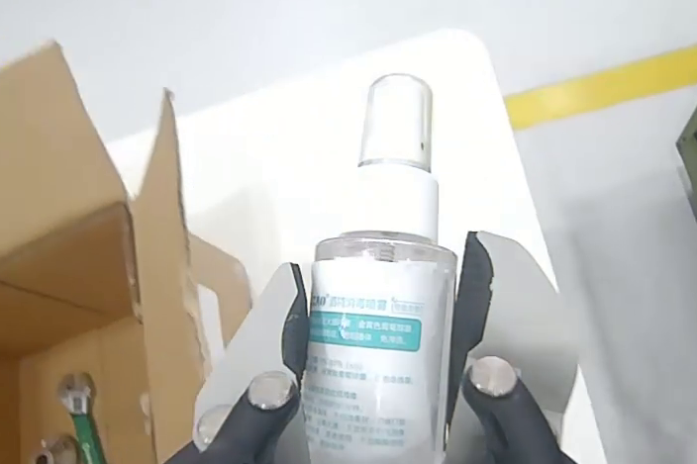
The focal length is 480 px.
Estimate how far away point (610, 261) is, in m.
1.024
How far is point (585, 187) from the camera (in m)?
1.096
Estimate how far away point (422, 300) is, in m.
0.114
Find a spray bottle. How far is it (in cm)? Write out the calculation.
Pixel: (376, 378)
Endpoints: (310, 323), (450, 334)
Span in pixels = sqrt((450 - 310)^2 + (334 - 323)^2) = 140 px
Real span: about 3.5 cm
Distance = focal length * real span / span in pixels = 480 * 3.5 / 140 = 12.0 cm
